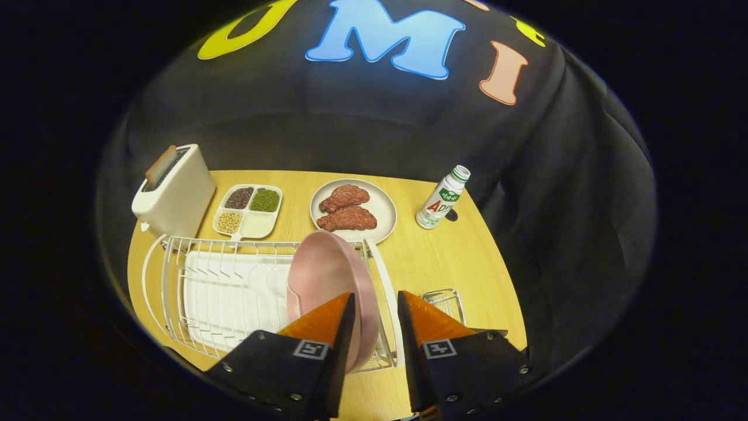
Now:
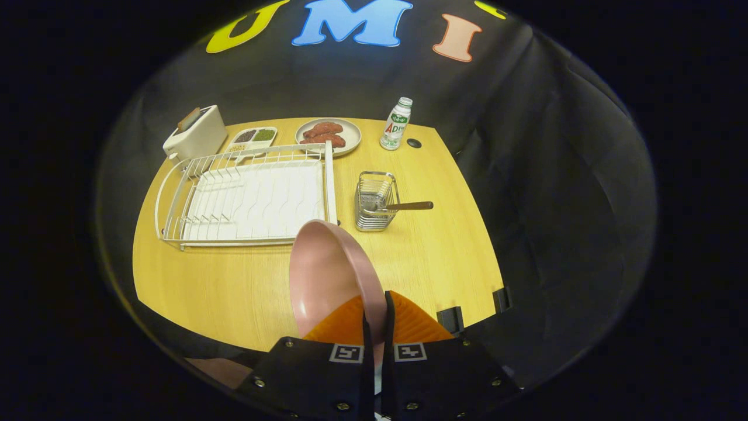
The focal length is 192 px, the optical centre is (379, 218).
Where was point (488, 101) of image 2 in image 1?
[518, 150]
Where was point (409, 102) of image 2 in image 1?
[467, 174]
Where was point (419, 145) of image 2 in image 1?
[456, 216]
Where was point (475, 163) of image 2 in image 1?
[498, 219]
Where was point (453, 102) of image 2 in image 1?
[486, 155]
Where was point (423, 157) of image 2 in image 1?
[463, 233]
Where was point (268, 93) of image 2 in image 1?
[268, 134]
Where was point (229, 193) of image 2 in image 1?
[233, 294]
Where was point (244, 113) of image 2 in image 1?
[236, 156]
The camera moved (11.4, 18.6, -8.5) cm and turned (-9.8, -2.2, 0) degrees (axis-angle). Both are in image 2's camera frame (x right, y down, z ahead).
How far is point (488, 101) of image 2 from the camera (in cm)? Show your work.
In image 1: (518, 150)
Lens distortion: too large to triangulate
Depth ~ 60.2 cm
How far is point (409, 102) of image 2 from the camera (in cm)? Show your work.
In image 1: (467, 174)
Lens distortion: too large to triangulate
Depth ~ 40.3 cm
